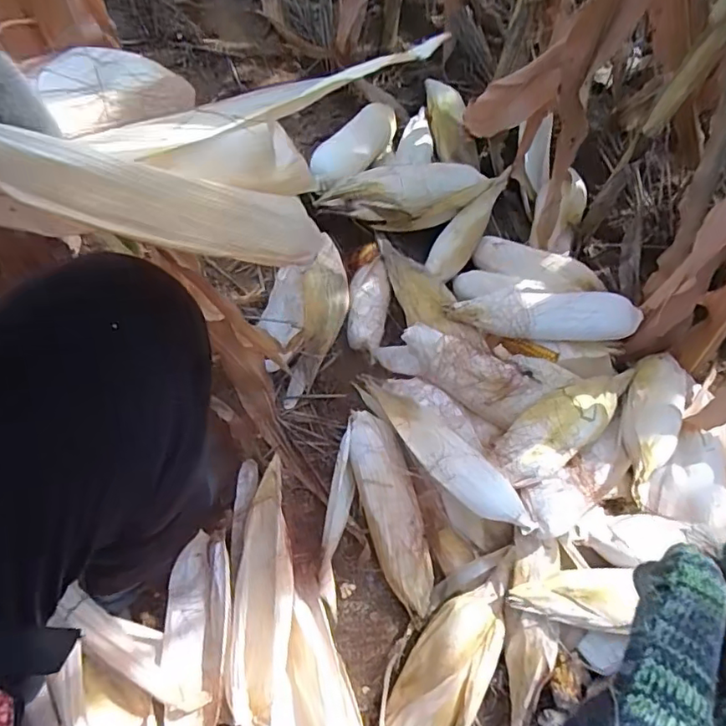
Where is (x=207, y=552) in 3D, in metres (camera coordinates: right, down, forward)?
(-0.176, 0.214, 0.620)

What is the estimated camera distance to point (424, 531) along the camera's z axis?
69.1 cm

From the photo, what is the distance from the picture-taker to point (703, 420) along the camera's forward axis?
2.247ft

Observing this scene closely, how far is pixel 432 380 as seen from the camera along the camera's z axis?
696mm

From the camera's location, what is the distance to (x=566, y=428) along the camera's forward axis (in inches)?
24.90

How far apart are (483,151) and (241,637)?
0.95m

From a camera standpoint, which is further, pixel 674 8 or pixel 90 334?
pixel 674 8

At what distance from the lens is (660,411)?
2.165 ft

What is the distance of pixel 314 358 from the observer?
2.508 feet

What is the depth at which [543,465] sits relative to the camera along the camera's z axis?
0.61 m

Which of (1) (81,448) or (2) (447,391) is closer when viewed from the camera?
(1) (81,448)

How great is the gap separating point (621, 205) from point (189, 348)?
90.7 centimetres

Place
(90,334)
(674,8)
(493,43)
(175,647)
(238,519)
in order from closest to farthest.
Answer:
(90,334)
(175,647)
(238,519)
(674,8)
(493,43)

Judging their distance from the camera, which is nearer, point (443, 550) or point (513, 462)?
point (513, 462)

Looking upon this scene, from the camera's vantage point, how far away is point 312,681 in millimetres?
607

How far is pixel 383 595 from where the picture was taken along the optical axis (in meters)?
0.69

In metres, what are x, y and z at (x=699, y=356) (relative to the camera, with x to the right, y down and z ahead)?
(0.466, -0.009, 0.760)

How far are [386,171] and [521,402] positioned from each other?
0.42 m

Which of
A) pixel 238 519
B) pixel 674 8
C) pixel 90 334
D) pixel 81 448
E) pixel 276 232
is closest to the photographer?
pixel 276 232

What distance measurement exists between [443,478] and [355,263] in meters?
0.40

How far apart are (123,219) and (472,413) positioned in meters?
0.57

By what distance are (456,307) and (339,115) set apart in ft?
1.68

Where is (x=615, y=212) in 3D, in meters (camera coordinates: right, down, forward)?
(0.464, -0.276, 1.011)
